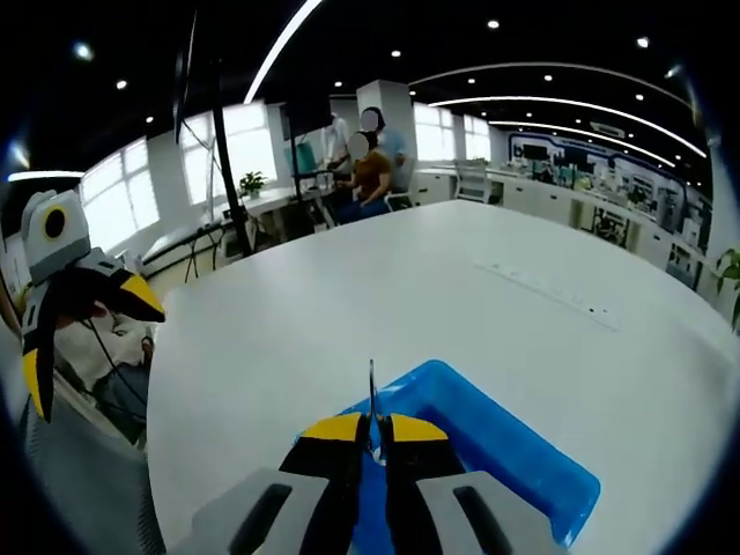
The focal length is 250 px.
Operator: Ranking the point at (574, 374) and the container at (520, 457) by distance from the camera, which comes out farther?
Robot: the point at (574, 374)
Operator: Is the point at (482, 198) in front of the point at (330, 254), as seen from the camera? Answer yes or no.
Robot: no
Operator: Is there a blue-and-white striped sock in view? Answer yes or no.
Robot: no
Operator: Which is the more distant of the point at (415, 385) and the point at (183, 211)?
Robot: the point at (183, 211)
